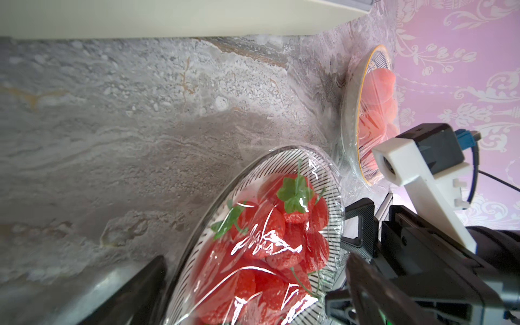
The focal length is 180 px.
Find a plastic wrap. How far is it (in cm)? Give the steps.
Pixel: (369, 100)
Edge pixels: (365, 56), (373, 184)
Size in pixels = sqrt((373 - 365)^2 + (184 - 56)^2) = 128 px
Physical size ≈ 18.9 cm
Distance from the camera = focal length * physical size / size in pixels = 180 * 18.9 / 128 = 26.6 cm
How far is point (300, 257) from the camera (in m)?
0.152
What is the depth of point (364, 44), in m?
0.327
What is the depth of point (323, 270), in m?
0.182
